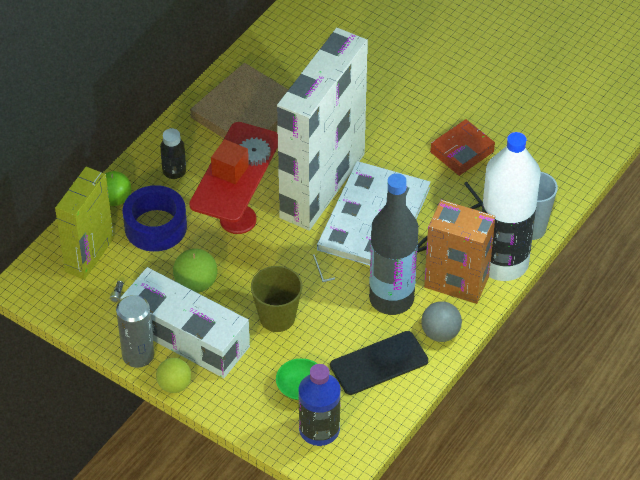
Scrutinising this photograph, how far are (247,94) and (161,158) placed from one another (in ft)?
0.724

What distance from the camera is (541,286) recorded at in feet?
15.180

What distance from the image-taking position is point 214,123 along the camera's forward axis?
12.110 feet

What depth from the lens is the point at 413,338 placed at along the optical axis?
341.6cm

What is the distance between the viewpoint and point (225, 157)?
3.435 m

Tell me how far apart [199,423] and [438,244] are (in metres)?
0.486

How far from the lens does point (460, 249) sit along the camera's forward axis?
132.96 inches

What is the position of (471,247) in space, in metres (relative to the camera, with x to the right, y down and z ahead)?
(0.246, 0.012, 3.362)

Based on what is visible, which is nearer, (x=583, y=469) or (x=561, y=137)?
(x=561, y=137)

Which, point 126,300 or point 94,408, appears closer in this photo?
point 126,300

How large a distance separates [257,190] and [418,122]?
0.328 meters

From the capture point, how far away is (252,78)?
3760 mm

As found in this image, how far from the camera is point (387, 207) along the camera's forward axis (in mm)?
3285

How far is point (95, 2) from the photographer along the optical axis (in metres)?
3.497

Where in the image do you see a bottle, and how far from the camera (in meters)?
(173, 154), 3.592 meters

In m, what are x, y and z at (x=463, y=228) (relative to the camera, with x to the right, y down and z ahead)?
(0.233, -0.019, 3.361)

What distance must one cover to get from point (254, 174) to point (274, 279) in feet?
0.602

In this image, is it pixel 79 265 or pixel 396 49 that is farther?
pixel 396 49
